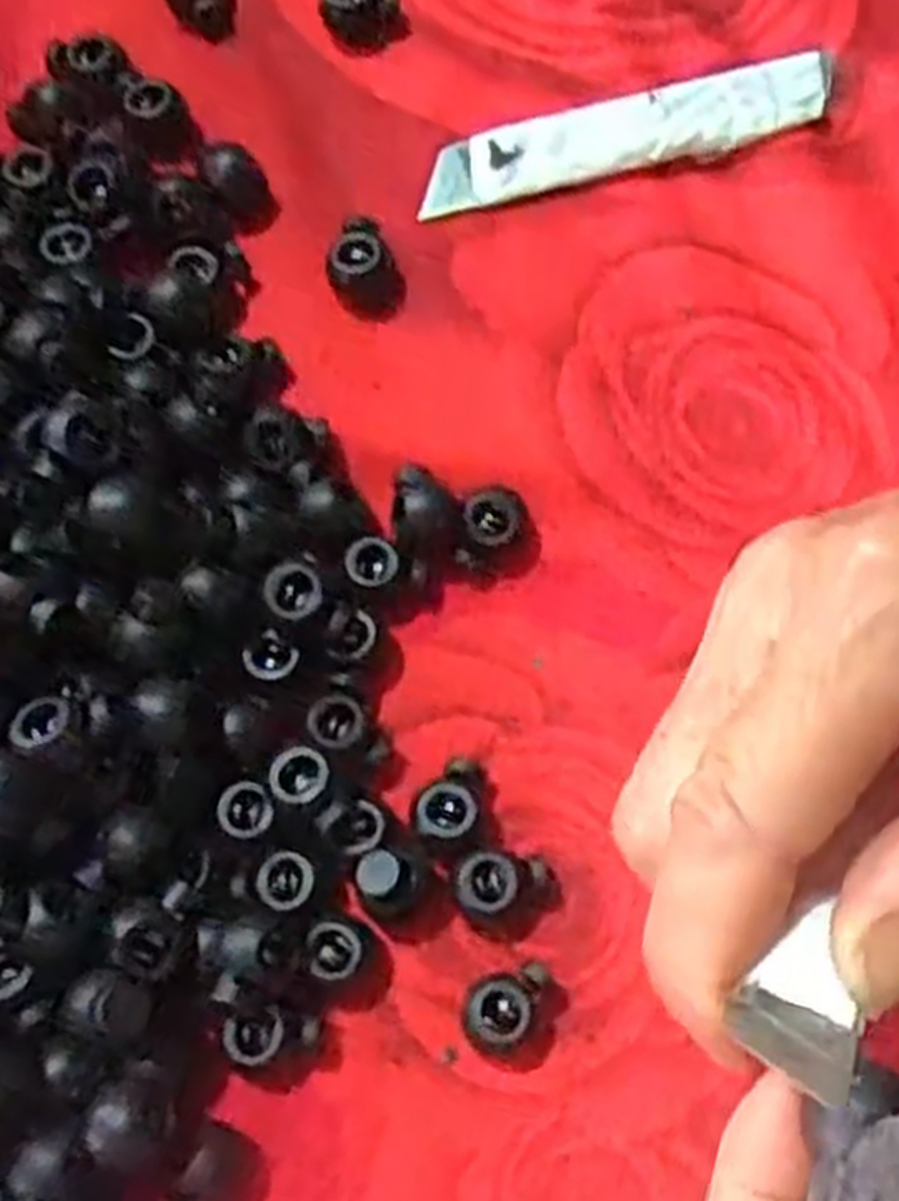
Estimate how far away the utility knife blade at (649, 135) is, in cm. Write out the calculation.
Endpoints: (426, 185), (831, 86)
True span: about 10.0 cm
Span in pixels = sqrt((831 - 426)^2 + (185 - 86)^2) = 417 px
Focal length: about 1250 px
Depth = focal length * true span / span in pixels = 1250 * 10.0 / 417 = 30.0 cm
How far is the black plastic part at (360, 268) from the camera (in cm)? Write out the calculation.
Endpoints: (365, 218), (365, 318)
True span: about 2.3 cm
Span in pixels = 318 - 218 = 100 px
Depth = focal length * true span / span in pixels = 1250 * 2.3 / 100 = 28.8 cm
